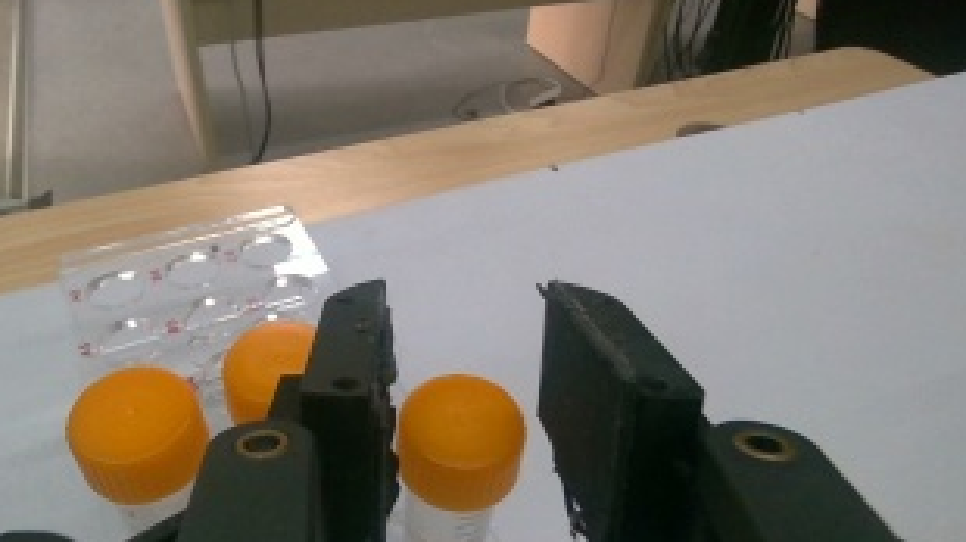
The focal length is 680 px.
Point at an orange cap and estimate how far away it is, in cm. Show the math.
Location: (459, 415)
Endpoints: (461, 375), (461, 509)
Size in pixels = 509 - 375 = 134 px
Real size ~ 1.9 cm
Distance = focal length * real size / size in pixels = 680 * 1.9 / 134 = 9.6 cm
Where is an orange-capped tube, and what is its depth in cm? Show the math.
Location: (269, 353)
Endpoints: (229, 405), (295, 322)
Size in pixels = sqrt((295 - 229)**2 + (405 - 322)**2) = 106 px
Real size ~ 1.8 cm
Distance = focal length * real size / size in pixels = 680 * 1.8 / 106 = 11.5 cm
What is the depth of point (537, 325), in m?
0.301
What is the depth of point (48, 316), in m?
0.300
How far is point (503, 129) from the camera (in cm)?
47.2
